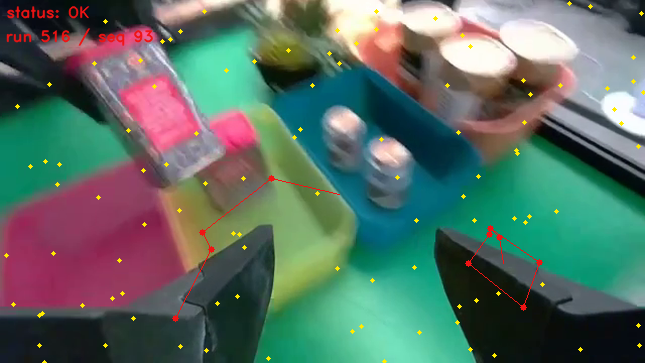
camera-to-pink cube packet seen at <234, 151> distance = 0.293 metres
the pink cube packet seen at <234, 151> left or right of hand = left
